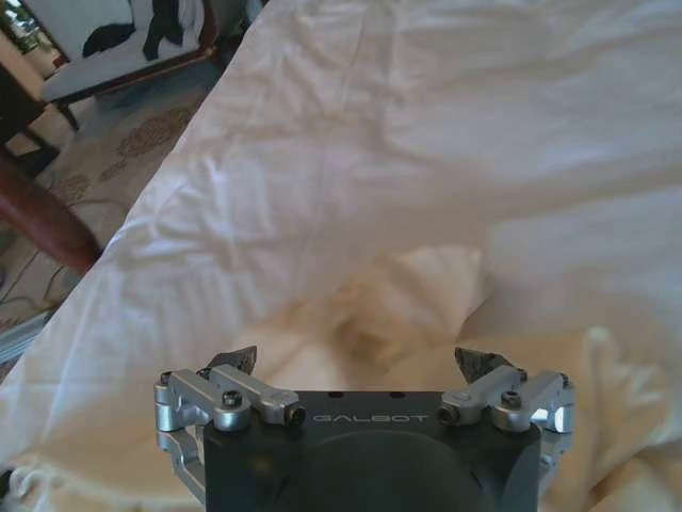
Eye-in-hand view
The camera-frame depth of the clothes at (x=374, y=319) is 15.4 inches.
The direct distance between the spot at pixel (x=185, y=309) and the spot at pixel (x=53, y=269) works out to 74.9 inches.
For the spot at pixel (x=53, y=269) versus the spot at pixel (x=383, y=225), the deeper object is the spot at pixel (x=53, y=269).
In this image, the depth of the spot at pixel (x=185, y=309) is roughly 21.5 inches.
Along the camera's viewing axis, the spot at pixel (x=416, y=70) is 29.9 inches out.
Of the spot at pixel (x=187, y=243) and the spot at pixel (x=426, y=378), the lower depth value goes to the spot at pixel (x=426, y=378).
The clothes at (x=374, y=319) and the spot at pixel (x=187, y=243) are 15.0 inches apart.
